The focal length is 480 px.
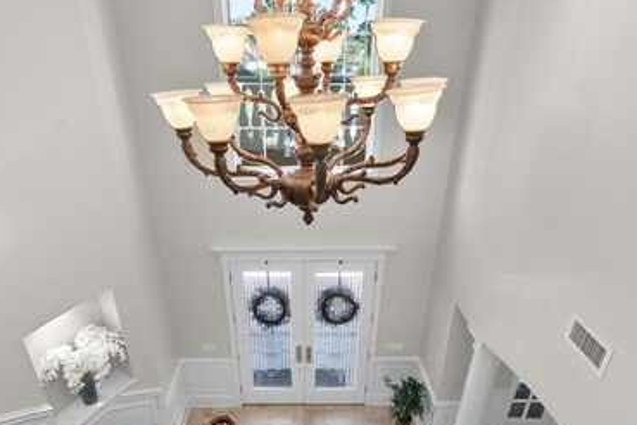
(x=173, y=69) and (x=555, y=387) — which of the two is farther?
(x=173, y=69)

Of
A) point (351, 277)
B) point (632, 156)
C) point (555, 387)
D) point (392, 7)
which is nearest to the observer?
point (632, 156)

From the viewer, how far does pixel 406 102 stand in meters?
2.13

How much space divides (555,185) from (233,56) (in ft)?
6.53

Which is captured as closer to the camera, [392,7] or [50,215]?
[50,215]

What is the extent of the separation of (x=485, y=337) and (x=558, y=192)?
4.93 feet

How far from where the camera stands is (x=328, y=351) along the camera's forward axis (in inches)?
230

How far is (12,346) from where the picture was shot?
3532mm

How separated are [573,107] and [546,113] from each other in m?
0.29

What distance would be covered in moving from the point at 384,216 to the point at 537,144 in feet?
6.88

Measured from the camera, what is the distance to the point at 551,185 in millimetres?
3009

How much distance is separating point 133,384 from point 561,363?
4.02 meters

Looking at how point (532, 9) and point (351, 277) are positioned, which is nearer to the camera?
point (532, 9)

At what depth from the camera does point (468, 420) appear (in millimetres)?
4481

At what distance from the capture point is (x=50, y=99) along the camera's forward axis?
3.57 metres

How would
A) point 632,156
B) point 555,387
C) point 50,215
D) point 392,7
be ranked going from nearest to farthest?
1. point 632,156
2. point 555,387
3. point 50,215
4. point 392,7

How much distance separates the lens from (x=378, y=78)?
2476 mm

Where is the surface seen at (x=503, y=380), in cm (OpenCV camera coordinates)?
(208, 192, 538)

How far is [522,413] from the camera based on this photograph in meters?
5.68

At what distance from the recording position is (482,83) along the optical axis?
4.15 m

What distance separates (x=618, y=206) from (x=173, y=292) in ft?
14.3

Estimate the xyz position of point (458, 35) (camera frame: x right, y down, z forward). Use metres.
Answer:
(1.19, -1.49, 4.42)

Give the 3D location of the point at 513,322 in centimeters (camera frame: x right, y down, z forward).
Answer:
(138, 79, 343)
